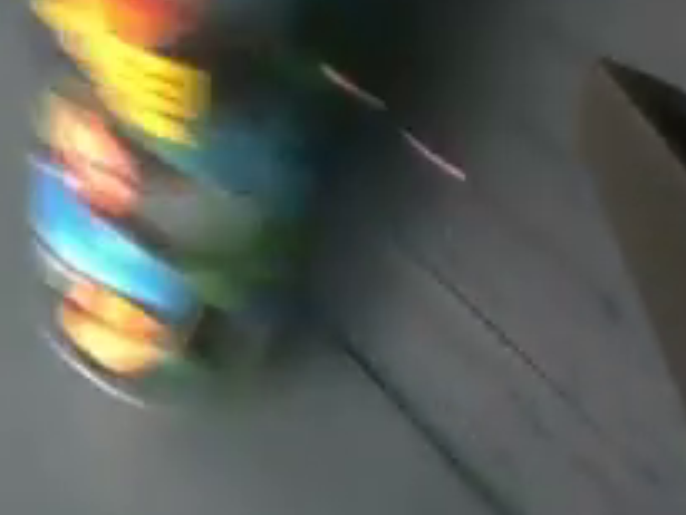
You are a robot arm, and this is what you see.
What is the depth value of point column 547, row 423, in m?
Somewhere near 0.314 meters.
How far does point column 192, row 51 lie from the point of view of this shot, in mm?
232 millimeters from the camera.
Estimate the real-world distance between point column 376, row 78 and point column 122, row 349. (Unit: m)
It comes to 0.102 meters.
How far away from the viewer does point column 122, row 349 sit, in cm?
Roughly 30.7 centimeters.
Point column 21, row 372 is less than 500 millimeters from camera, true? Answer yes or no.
yes
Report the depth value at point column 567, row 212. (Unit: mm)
Close to 272 millimeters.
